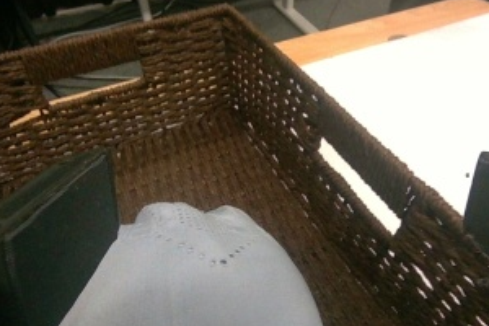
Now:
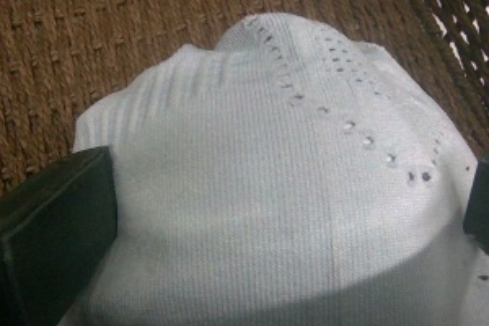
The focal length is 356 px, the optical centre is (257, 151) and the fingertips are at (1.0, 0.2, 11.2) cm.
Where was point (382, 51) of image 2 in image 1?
[230, 209]
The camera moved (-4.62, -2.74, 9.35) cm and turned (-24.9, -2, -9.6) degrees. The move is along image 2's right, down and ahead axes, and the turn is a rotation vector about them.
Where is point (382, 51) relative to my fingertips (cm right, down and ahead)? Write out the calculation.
In image 1: (230, 209)
Lens distortion: small
With the camera's turn undone = (230, 209) rotated by (24.9, 2, 9.6) degrees = (246, 48)
Shift in x = 246 - 382 = -136 px
Pixels from centre = 246 - 257 = -11 px
Depth = (focal length * move right - pixels from centre * move ahead) / shift = (356 * (-4.62) - (-11) * 9.35) / (-136) = (-1644.72 - (-102.85)) / (-136) = -1541.87 / (-136) = 11.3 cm
Right of the camera = (x - centre x) * depth / focal length = (382 - 257) * 11.3 / 356 = 4.0 cm
Down from the camera = (y - centre y) * depth / focal length = (51 - 151) * 11.3 / 356 = -3.2 cm
From the fingertips = (right, down, depth) - fingertips = (4.0, -3.2, 11.3) - (1.0, 0.2, 11.2) = (3.0, -3.4, 0.1) cm
Between the fingers? no
